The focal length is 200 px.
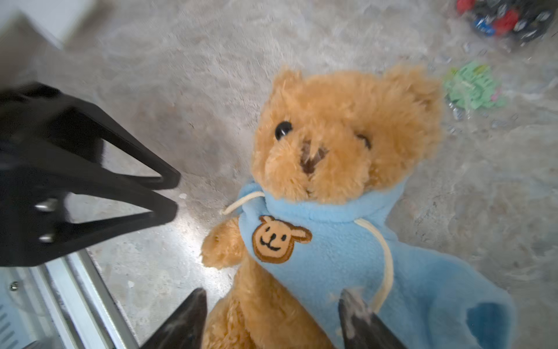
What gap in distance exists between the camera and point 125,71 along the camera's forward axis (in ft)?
0.897

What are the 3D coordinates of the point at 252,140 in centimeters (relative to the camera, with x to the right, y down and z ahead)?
(-2.0, -5.4, 24.1)

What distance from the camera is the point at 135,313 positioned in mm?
224

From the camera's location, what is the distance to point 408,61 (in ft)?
0.778

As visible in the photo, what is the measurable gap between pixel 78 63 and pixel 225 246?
0.338 m

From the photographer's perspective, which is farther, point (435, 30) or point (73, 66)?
point (73, 66)

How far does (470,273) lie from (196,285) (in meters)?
0.230

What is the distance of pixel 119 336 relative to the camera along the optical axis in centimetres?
22.1

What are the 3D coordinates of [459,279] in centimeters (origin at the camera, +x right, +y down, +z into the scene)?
(9.5, 4.3, 9.8)

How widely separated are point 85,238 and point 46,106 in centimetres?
7.8

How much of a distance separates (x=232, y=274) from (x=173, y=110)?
208 mm

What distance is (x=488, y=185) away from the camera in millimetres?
209

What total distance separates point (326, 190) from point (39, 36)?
0.472 m

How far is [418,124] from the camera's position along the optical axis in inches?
4.53

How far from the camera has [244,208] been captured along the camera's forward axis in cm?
17.3

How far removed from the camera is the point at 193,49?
0.269 meters

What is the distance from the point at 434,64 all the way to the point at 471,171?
12.4cm

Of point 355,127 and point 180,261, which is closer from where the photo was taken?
point 355,127

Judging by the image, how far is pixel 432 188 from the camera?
0.213 metres

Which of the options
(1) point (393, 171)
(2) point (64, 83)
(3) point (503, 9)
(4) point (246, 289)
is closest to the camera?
(1) point (393, 171)

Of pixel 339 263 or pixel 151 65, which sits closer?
pixel 339 263

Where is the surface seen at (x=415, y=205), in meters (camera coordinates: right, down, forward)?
(0.159, 0.018, 0.212)

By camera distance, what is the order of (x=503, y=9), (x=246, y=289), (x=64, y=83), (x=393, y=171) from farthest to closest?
1. (x=64, y=83)
2. (x=503, y=9)
3. (x=246, y=289)
4. (x=393, y=171)
